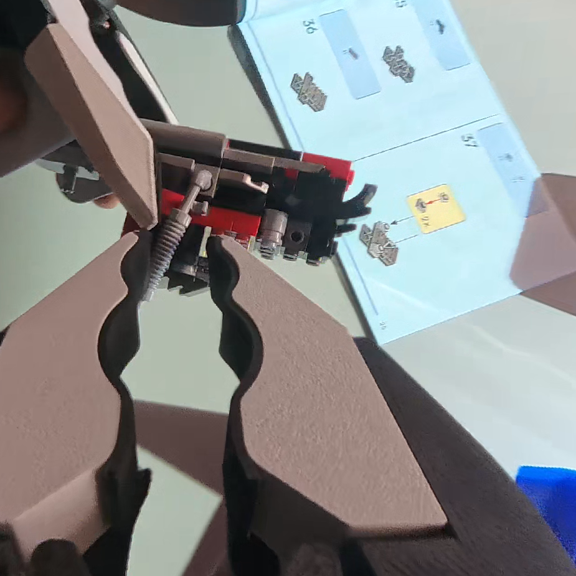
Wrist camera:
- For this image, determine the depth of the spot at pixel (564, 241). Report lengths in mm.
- I'd say 308 millimeters.
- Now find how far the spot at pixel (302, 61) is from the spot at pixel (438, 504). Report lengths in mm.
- It's about 271 millimeters.
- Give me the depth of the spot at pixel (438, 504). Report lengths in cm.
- I'd estimate 7.3 centimeters.
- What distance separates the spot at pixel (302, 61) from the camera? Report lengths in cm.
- About 29.3 centimeters.
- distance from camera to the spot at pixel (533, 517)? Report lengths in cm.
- Somewhere near 7.4 centimeters.
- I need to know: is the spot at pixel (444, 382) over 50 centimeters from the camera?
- No.
